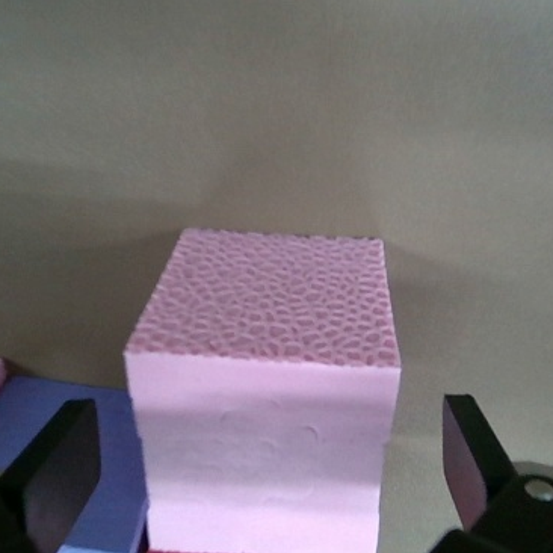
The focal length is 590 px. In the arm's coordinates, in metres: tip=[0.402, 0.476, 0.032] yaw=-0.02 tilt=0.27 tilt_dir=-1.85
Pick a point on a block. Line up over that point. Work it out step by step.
Block: pixel (265, 358)
Going straight down, the gripper lands at: (271, 407)
Offset right in the picture ≈ 0.003 m
Offset up in the picture ≈ 0.037 m
Picture right, in the arm's axes = (cos(yaw), sin(yaw)) = (cos(-0.02), sin(-0.02)) = (1.000, -0.020)
Picture up, in the arm's axes = (-sin(yaw), cos(yaw)) = (0.020, 1.000)
Move = offset right * picture right + offset up * picture up = 0.003 * (1.000, -0.020) + 0.037 * (0.020, 1.000) = (0.004, 0.037) m
Target = tip + move = (0.402, 0.476) + (0.004, 0.037) = (0.406, 0.513) m
Length of the move = sqrt(0.004^2 + 0.037^2) = 0.037 m
Lined up before moving (within 0.02 m)? 0.037 >= 0.02, so no
